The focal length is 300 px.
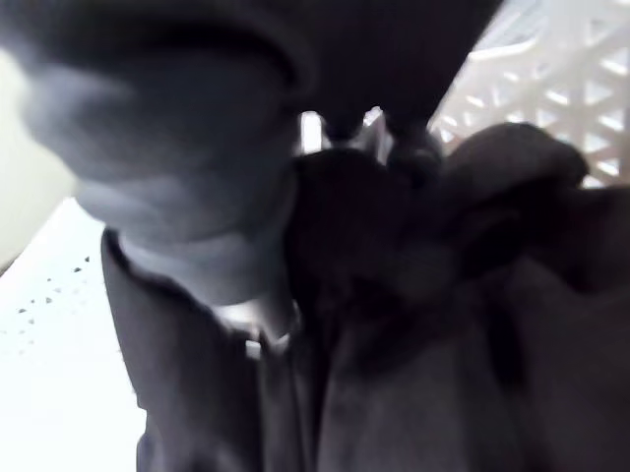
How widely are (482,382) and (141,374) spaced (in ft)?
0.318

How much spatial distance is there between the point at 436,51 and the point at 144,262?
85 mm

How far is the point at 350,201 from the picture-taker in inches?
3.58

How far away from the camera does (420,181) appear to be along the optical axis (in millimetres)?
100

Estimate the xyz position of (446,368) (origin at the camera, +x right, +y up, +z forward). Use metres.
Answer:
(0.037, -0.032, 0.078)

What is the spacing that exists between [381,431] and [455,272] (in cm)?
5.0

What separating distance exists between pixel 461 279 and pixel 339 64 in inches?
2.73

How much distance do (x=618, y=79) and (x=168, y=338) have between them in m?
0.187

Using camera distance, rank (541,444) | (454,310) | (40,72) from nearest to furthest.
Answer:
(40,72) → (541,444) → (454,310)

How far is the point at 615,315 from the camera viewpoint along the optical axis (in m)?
0.070

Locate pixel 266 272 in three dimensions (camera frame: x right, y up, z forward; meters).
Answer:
(-0.011, -0.007, 0.079)

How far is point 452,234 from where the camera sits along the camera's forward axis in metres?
0.092

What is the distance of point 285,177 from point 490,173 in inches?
2.70

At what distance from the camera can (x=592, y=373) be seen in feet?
0.214

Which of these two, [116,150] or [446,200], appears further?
[446,200]

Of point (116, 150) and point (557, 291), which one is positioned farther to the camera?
point (557, 291)

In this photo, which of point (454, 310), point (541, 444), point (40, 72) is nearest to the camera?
point (40, 72)

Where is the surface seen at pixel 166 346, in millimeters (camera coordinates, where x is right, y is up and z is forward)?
(-42, -30, 89)

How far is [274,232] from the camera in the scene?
0.240 feet

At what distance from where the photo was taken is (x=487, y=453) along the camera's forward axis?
6.6 centimetres

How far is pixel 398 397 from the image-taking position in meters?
0.080

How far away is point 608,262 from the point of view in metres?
0.079

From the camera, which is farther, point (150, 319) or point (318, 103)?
point (150, 319)
